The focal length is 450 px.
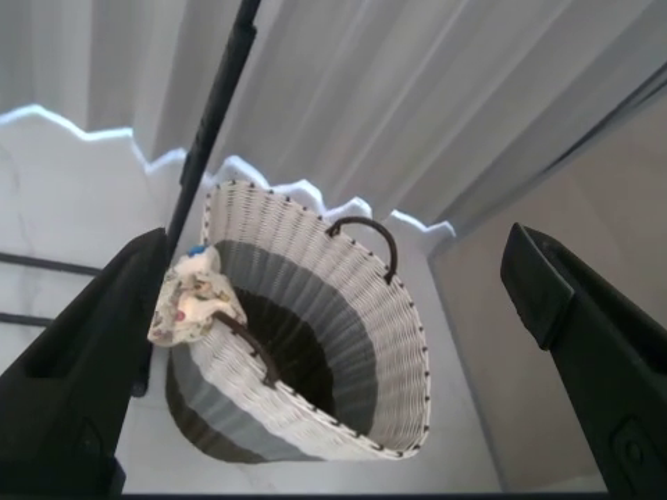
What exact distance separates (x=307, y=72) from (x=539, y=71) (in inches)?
24.35

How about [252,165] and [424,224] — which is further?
[424,224]

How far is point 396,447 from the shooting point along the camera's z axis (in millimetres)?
700

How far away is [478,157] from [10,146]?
135.0 centimetres

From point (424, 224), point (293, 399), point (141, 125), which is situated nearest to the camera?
point (293, 399)

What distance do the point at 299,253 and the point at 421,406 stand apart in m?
0.362

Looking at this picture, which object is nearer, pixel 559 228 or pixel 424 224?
pixel 559 228

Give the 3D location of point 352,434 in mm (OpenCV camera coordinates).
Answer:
(24, 254, 627)

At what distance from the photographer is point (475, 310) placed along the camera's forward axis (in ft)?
4.729

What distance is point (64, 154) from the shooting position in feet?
3.870

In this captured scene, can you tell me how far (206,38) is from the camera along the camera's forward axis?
107.1 centimetres

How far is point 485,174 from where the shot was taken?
1544mm

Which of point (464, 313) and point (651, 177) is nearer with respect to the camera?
point (651, 177)

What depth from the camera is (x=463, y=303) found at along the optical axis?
1.488m

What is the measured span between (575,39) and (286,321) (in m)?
1.008

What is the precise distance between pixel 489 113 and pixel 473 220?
41.5 centimetres

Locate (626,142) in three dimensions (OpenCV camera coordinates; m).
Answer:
(0.735, -0.272, 1.191)

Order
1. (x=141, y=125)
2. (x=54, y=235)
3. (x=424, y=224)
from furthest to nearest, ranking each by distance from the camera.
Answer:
1. (x=424, y=224)
2. (x=141, y=125)
3. (x=54, y=235)

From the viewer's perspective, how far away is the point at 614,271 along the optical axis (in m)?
1.143

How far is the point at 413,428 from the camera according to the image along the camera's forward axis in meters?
0.718

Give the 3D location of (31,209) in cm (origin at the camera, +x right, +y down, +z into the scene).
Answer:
(-74.5, -10.1, 105.5)

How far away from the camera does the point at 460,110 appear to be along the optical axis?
1.322 meters

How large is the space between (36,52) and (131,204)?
438mm
